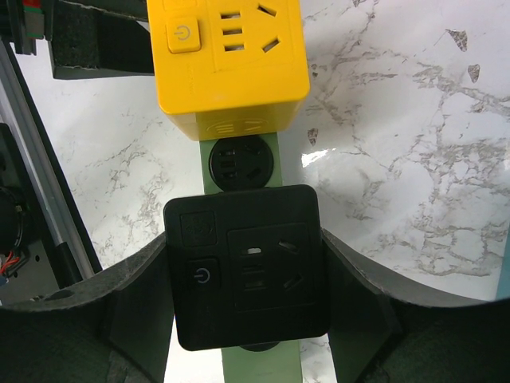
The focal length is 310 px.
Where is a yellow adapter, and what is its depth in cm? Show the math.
Pixel: (231, 68)
Edge pixels: (155, 72), (305, 55)
Apparent size = √((305 - 155)² + (72 - 55)²) = 151 px
Physical size ≈ 5.5 cm
Distance from the camera = focal length · physical size / apparent size = 310 · 5.5 / 151 = 11.3 cm
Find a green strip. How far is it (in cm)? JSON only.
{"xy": [276, 365], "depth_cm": 16.3}
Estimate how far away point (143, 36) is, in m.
0.20
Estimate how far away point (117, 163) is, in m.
0.27
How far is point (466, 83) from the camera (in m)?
0.16
